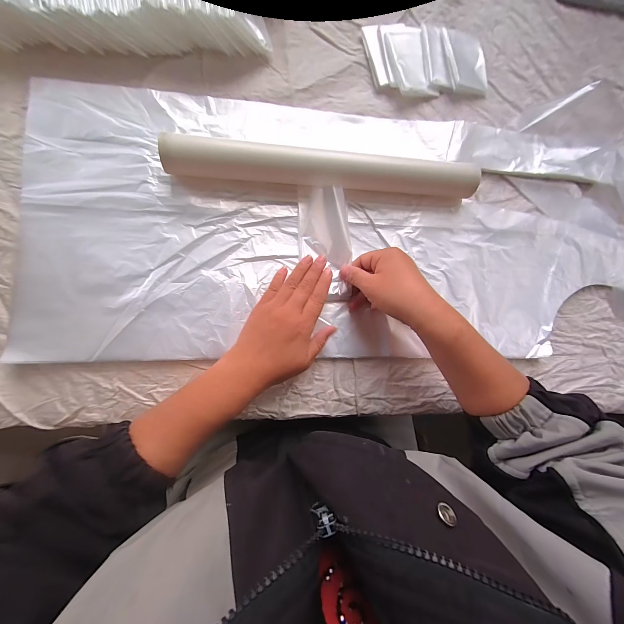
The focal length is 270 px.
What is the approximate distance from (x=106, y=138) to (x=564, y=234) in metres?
0.585

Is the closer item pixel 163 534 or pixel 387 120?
pixel 163 534

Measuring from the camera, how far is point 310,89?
35.4 cm

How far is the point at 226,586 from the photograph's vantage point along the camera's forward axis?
149mm

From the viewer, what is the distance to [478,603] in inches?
4.37

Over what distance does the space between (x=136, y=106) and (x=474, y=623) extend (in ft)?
1.595

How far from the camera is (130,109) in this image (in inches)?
12.16

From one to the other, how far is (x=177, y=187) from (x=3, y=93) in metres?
0.203

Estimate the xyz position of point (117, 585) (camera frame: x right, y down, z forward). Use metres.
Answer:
(-0.106, 0.148, 0.148)

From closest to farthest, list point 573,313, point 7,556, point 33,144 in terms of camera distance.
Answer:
point 7,556
point 33,144
point 573,313

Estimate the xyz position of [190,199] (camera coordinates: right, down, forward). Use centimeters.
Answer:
(-13.9, -12.8, 31.2)

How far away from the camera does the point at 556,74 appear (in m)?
0.413

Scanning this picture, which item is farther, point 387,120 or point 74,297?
point 387,120

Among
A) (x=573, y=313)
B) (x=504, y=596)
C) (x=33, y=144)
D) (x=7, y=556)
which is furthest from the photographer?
(x=573, y=313)

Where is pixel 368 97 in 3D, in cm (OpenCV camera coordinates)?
(7.5, -28.8, 36.7)

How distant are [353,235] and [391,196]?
6.9 cm

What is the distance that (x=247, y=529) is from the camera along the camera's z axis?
18.0 cm

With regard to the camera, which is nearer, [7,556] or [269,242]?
[7,556]

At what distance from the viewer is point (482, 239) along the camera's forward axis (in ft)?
1.178

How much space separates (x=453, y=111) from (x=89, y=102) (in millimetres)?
451

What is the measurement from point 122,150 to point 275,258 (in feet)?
0.680

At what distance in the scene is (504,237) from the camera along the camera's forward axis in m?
0.362

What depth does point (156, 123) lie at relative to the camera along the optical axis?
1.025 feet
